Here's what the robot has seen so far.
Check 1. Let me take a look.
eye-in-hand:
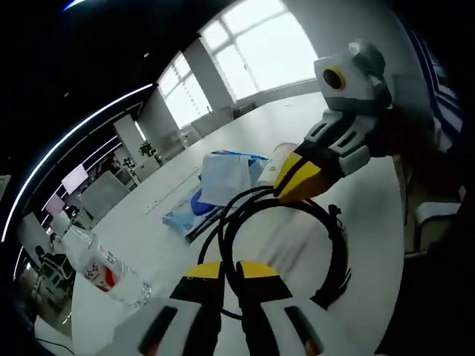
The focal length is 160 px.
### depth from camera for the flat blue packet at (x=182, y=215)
30.1cm

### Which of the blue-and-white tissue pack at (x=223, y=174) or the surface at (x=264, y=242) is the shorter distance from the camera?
the surface at (x=264, y=242)

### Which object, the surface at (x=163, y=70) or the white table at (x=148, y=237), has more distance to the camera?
the surface at (x=163, y=70)

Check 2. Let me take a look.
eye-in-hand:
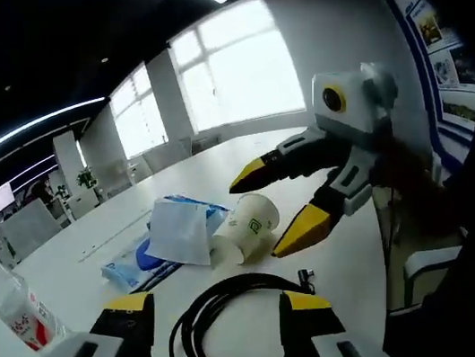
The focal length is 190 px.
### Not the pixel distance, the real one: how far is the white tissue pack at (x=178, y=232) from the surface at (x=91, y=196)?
324.4cm

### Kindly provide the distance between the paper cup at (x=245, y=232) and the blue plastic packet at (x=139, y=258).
19.5cm

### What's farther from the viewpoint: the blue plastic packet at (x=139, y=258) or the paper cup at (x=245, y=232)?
the blue plastic packet

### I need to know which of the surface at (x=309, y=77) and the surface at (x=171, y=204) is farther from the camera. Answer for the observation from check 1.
the surface at (x=309, y=77)

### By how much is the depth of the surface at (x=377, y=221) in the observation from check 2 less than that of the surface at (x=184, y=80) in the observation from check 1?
283.6cm

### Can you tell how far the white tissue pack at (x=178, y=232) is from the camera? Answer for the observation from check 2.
26.7cm

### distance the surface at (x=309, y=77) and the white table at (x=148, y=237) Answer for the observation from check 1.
240.2cm

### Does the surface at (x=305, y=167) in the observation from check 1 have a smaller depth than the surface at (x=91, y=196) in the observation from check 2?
yep

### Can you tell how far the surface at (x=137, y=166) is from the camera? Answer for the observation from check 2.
316.4cm

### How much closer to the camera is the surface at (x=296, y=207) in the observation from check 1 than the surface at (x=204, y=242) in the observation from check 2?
9.8cm

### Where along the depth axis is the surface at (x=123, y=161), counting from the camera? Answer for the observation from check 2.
257.0cm

